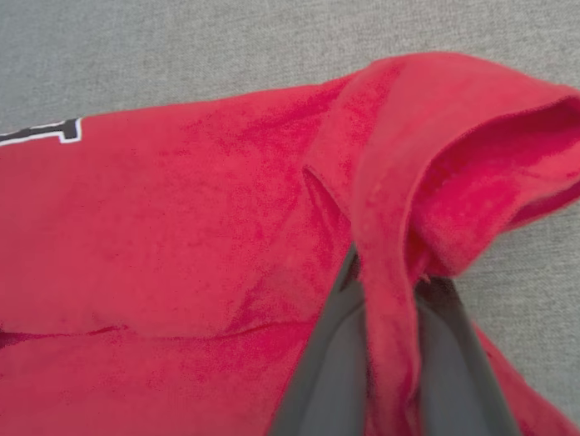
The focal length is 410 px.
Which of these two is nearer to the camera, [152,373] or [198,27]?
[152,373]

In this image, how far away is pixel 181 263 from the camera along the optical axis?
168 mm

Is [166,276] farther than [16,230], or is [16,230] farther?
[16,230]

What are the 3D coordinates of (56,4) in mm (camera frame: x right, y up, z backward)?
(-124, 115, -238)

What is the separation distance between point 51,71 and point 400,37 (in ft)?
0.574

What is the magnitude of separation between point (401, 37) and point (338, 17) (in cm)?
3.0

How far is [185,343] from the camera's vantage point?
16.4cm

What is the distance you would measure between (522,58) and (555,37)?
1.5 cm

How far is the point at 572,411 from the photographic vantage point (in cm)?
11.3

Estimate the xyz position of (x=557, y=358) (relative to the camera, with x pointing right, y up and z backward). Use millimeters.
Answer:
(83, -45, -116)

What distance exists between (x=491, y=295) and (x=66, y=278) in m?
0.164

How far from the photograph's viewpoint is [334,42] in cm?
16.4

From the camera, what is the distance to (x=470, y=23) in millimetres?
144

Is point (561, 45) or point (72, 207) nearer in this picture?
point (561, 45)

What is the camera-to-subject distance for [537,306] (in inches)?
4.74

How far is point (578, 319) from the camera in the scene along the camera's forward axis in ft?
0.378

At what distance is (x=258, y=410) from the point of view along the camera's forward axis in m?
0.148
